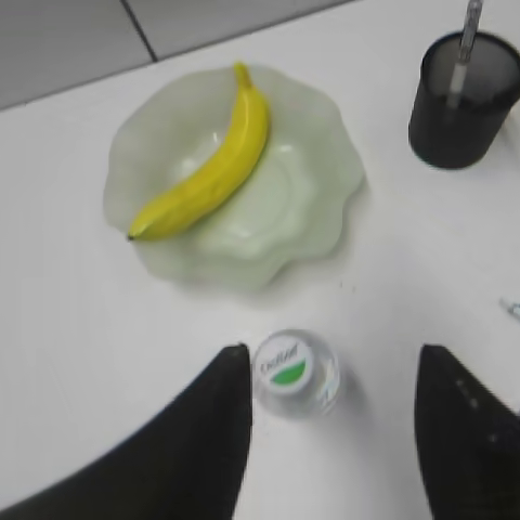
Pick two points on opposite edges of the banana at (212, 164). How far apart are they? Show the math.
Physical size ≈ 15.5 cm
Edge pixels: (165, 238), (259, 92)
Size in the image = sqrt((259 - 165)^2 + (238 - 92)^2) = 174 px
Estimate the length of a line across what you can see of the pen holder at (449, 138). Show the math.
Physical size ≈ 11.8 cm
Edge pixels: (417, 155), (501, 40)
Size in the image = sqrt((501 - 417)^2 + (155 - 40)^2) = 142 px
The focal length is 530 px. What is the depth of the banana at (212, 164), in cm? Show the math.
Distance = focal length * physical size / size in the image = 530 * 15.5 / 174 = 47.2 cm
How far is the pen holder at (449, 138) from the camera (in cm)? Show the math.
Distance = focal length * physical size / size in the image = 530 * 11.8 / 142 = 44.0 cm
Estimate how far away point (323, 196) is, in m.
0.473
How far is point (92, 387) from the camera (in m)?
0.452
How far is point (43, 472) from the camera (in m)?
0.434
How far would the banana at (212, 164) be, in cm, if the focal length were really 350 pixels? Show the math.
Distance = focal length * physical size / size in the image = 350 * 15.5 / 174 = 31.2 cm
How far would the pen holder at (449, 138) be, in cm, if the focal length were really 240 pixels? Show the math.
Distance = focal length * physical size / size in the image = 240 * 11.8 / 142 = 19.9 cm
